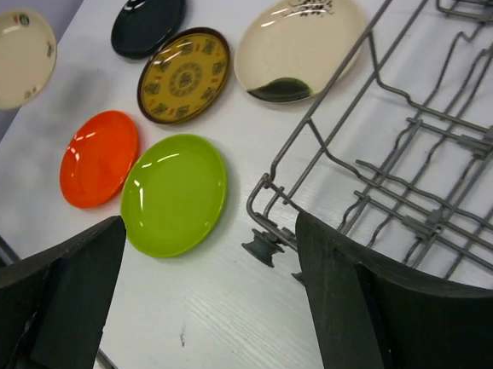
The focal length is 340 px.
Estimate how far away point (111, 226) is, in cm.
13.1
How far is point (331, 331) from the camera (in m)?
0.104
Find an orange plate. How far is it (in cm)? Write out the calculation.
Location: (101, 152)
Opposite edges: (75, 206), (121, 113)
Size in pixels = sqrt((121 - 75)**2 + (206 - 113)**2) = 104 px
Physical size ~ 14.8 cm
Depth = focal length * physical size / size in pixels = 340 * 14.8 / 104 = 48.4 cm
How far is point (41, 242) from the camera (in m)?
0.504
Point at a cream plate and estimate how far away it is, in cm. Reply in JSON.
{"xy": [12, 54], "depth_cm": 49.9}
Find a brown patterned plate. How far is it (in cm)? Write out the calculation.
Location: (184, 77)
Opposite edges: (145, 116), (224, 38)
Size in pixels = sqrt((224 - 145)**2 + (116 - 38)**2) = 111 px
Physical size ~ 14.8 cm
Depth = focal length * physical size / size in pixels = 340 * 14.8 / 111 = 45.3 cm
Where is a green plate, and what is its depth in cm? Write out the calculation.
Location: (173, 196)
Opposite edges: (145, 253), (202, 138)
Size in pixels = sqrt((202 - 145)**2 + (253 - 138)**2) = 128 px
Physical size ~ 14.9 cm
Depth = focal length * physical size / size in pixels = 340 * 14.9 / 128 = 39.6 cm
